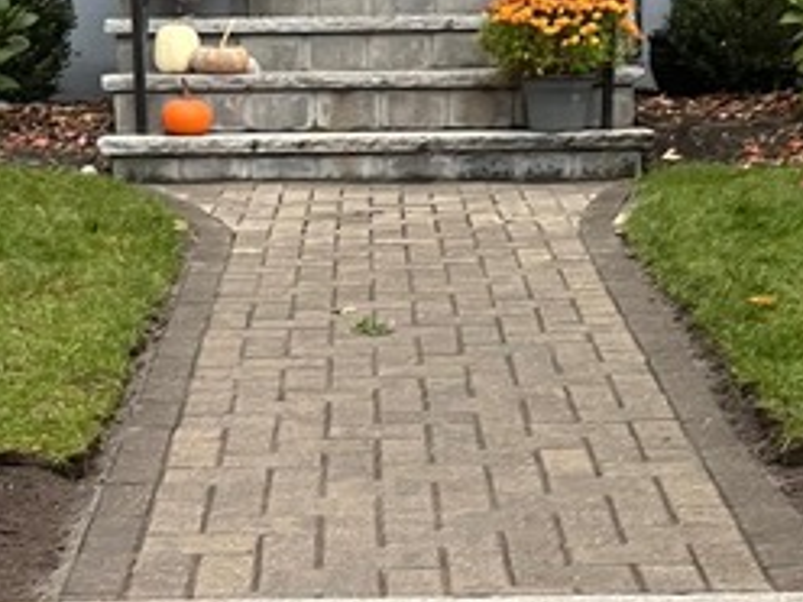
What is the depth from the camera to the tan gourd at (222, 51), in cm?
850.0
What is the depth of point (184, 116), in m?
8.219
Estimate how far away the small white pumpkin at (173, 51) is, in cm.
849.2
